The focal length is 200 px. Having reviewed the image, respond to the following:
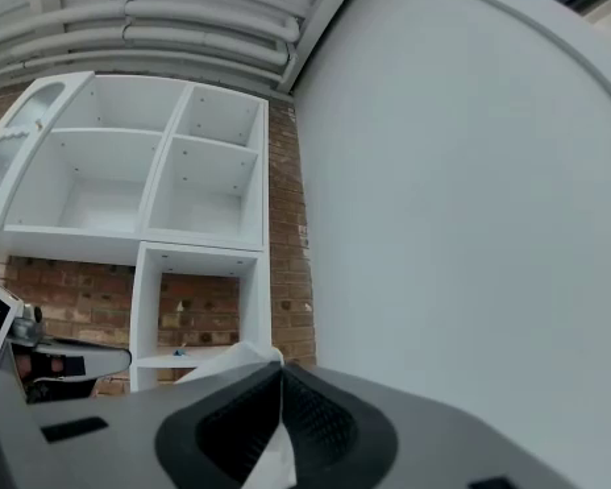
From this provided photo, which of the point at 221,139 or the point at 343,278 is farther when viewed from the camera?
the point at 221,139

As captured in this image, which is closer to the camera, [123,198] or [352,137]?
[123,198]

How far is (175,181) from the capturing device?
2.001 feet

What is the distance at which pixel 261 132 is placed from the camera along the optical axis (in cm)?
63.2

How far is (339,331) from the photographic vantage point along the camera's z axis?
25.42 inches

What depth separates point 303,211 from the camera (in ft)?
3.233

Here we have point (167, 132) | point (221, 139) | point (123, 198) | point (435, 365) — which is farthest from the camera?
point (221, 139)

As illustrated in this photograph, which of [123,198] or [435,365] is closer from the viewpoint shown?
[435,365]

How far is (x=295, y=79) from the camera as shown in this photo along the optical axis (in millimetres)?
1320

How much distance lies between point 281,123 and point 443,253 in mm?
1193

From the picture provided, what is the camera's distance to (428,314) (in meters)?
0.404

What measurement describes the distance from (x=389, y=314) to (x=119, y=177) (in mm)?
981

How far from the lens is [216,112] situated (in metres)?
0.694

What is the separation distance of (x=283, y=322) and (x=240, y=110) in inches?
34.41

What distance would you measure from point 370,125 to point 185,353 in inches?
34.46

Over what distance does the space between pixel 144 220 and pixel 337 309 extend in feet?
2.075

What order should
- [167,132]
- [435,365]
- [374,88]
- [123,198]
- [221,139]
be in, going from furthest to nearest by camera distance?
1. [221,139]
2. [374,88]
3. [123,198]
4. [167,132]
5. [435,365]

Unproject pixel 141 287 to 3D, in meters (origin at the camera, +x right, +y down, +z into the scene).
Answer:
(-0.330, 0.083, 0.317)

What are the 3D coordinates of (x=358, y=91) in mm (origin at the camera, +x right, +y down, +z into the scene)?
(228, -620, 710)

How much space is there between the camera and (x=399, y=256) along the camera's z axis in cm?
50.1

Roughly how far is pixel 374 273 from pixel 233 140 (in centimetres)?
82.0

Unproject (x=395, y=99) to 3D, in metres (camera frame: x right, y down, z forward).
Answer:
(0.294, -0.462, 0.548)

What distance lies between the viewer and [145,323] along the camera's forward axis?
33.0 cm
